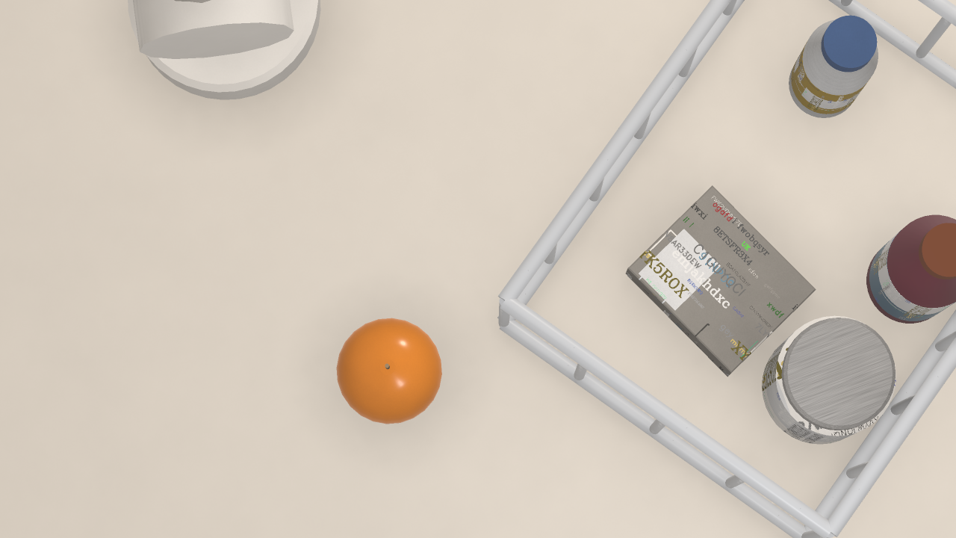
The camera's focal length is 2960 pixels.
Camera distance of the box at (x=720, y=281)? Measure in centimetres. Just the number. 175
please estimate depth for the jar at (x=829, y=380)
Measure in centimetres. Just the number. 166
please estimate depth for the spot at pixel (x=199, y=90)
Measure in centimetres. Just the number. 177
distance from the spot at pixel (x=746, y=27) to the bottle at (x=916, y=270)? Measure in centimetres. Just the number. 22
Is the camera more than 100 centimeters away from the spot at pixel (x=746, y=27)? yes
How much distance separates the camera from the bottle at (x=916, y=270)? Measure in centimetres. Just the number. 165
